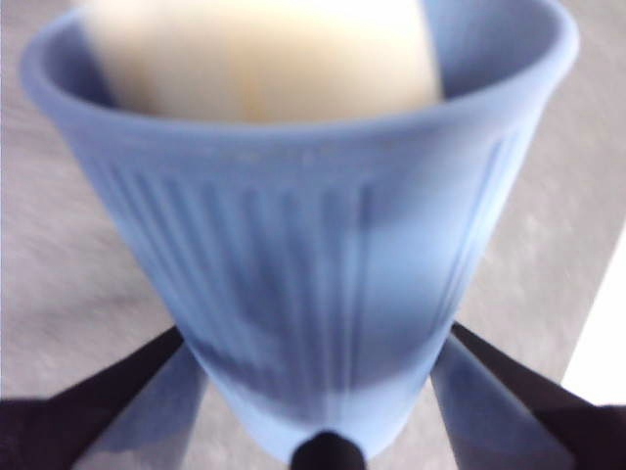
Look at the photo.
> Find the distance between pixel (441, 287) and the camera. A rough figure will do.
Roughly 0.09 meters from the viewpoint.
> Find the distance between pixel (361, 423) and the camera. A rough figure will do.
Roughly 0.10 meters from the viewpoint.
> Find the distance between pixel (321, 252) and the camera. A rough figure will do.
Roughly 0.07 meters from the viewpoint.
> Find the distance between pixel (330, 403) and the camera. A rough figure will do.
Roughly 0.09 meters from the viewpoint.
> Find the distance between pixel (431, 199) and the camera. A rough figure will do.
Roughly 0.07 meters from the viewpoint.
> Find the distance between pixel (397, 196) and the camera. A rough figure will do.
Roughly 0.07 meters from the viewpoint.
